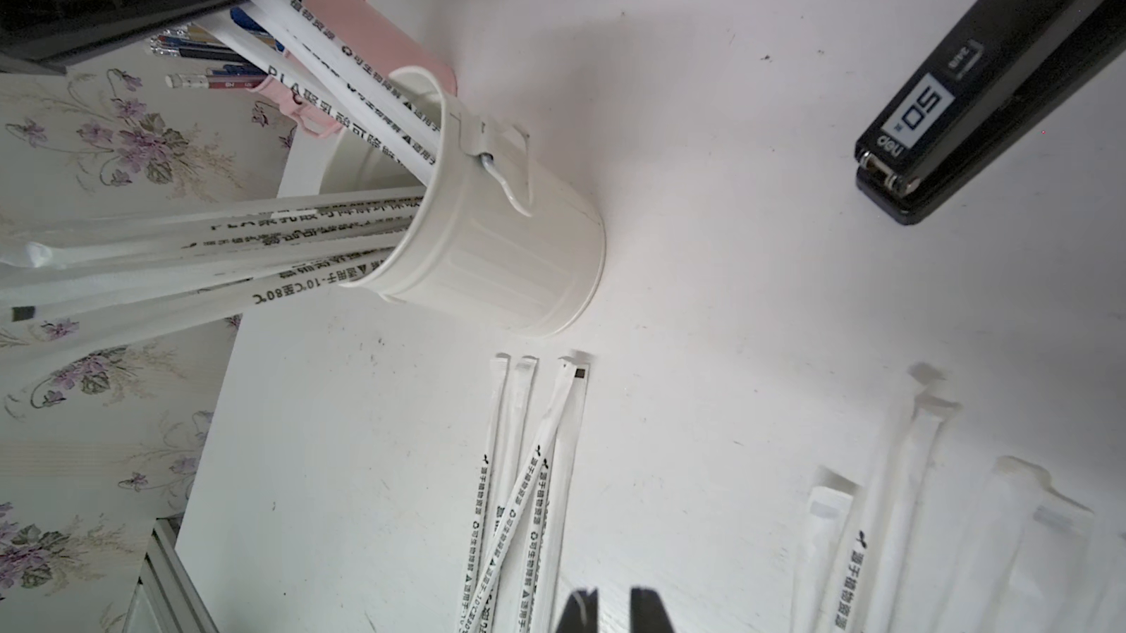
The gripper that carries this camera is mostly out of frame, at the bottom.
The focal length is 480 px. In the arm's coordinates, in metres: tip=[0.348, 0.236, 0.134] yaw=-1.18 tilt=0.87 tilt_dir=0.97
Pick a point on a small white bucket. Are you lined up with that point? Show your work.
Small white bucket: pixel (496, 258)
Going straight down, the gripper lands at: (772, 537)
Gap right in the picture ≈ -0.094 m
Gap up in the picture ≈ 0.111 m
Picture right, in the arm's axes = (cos(yaw), sin(yaw)) = (cos(-1.18), sin(-1.18)) = (0.381, -0.925)
Picture up, in the arm's axes = (-sin(yaw), cos(yaw)) = (0.925, 0.381)
Move = gap right * picture right + gap up * picture up = -0.094 * (0.381, -0.925) + 0.111 * (0.925, 0.381) = (0.067, 0.129) m
Goal = tip + move = (0.348, 0.236) + (0.067, 0.129) = (0.415, 0.365) m
Distance to move = sqrt(0.067^2 + 0.129^2) = 0.145 m
Lined up (within 0.02 m)? 0.145 >= 0.02, so no
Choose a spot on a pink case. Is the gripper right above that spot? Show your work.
Pink case: pixel (365, 29)
Going straight down, the gripper lands at: (772, 537)
Gap right in the picture ≈ -0.232 m
Gap up in the picture ≈ 0.298 m
Picture right, in the arm's axes = (cos(yaw), sin(yaw)) = (cos(-1.18), sin(-1.18)) = (0.381, -0.925)
Picture up, in the arm's axes = (-sin(yaw), cos(yaw)) = (0.925, 0.381)
Move = gap right * picture right + gap up * picture up = -0.232 * (0.381, -0.925) + 0.298 * (0.925, 0.381) = (0.187, 0.328) m
Goal = tip + move = (0.348, 0.236) + (0.187, 0.328) = (0.535, 0.564) m
Distance to move = sqrt(0.187^2 + 0.328^2) = 0.378 m
Lined up (within 0.02 m)? 0.378 >= 0.02, so no
